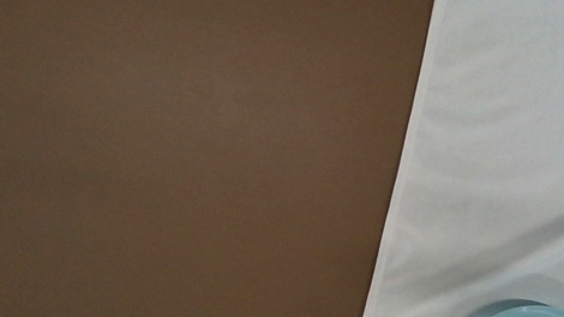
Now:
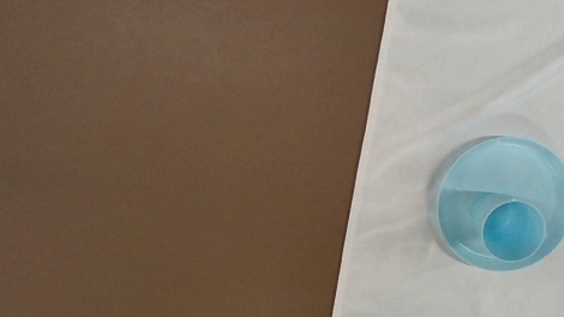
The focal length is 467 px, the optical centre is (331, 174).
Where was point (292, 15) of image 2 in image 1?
[295, 150]
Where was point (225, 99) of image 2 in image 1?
[214, 237]
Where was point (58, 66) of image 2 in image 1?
[36, 188]
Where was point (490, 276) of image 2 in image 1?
out of view
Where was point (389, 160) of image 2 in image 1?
out of view
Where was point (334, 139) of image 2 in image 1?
[334, 291]
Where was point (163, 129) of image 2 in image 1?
[144, 264]
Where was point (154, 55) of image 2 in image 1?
[140, 184]
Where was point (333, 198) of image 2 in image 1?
out of view
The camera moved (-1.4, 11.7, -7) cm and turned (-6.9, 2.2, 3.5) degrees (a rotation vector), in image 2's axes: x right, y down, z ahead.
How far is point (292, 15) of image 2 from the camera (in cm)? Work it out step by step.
In image 1: (295, 150)
Lens distortion: small
With the camera's turn undone = (295, 150) rotated by (6.9, -2.2, -3.5) degrees = (273, 96)
Shift in y = 96 - 15 = 81 px
Pixels from centre = 96 - 174 = -78 px
Depth = (focal length × move down - pixels from centre × move ahead) / shift = (467 × 11.7 - (-78) × (-7)) / 81 = (5463.9 - 546) / 81 = 4917.9 / 81 = 60.7 cm
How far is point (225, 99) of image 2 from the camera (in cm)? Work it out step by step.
In image 1: (214, 237)
Lens distortion: small
With the camera's turn undone = (214, 237) rotated by (6.9, -2.2, -3.5) degrees = (198, 188)
Shift in y = 188 - 99 = 89 px
Pixels from centre = 188 - 174 = 14 px
Depth = (focal length × move down - pixels from centre × move ahead) / shift = (467 × 11.7 - 14 × (-7)) / 89 = (5463.9 - (-98)) / 89 = 5561.9 / 89 = 62.5 cm
